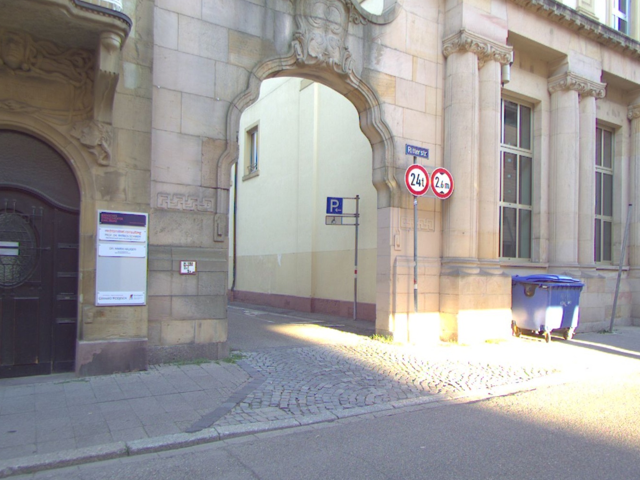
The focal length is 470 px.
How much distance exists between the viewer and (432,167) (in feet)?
31.1

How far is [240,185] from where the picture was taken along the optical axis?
18608mm

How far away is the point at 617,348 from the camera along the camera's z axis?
31.0 ft

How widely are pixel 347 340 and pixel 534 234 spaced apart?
19.4 ft

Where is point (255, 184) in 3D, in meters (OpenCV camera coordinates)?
(-2.38, -1.94, 17.43)

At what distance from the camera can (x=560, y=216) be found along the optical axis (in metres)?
11.7

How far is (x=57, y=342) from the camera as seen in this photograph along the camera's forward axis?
234 inches

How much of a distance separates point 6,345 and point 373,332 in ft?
20.3

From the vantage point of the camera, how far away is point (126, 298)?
618 centimetres

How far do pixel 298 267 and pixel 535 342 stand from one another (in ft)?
23.2

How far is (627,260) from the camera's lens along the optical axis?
13.8 m

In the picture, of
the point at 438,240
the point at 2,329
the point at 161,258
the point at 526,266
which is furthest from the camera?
the point at 526,266

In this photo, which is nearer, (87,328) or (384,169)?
(87,328)

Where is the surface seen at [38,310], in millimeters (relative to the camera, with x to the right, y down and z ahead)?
(-3619, 868, 5895)

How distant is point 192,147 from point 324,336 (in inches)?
163

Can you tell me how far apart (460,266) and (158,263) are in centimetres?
581

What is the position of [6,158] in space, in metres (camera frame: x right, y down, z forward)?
(-7.03, -1.75, 10.39)

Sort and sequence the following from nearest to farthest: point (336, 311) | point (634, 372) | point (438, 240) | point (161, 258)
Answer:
1. point (161, 258)
2. point (634, 372)
3. point (438, 240)
4. point (336, 311)

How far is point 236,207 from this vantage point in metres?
18.9

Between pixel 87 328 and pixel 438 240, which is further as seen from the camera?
pixel 438 240

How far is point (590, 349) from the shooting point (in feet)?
30.1

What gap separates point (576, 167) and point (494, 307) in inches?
184

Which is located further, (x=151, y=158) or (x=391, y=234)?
(x=391, y=234)
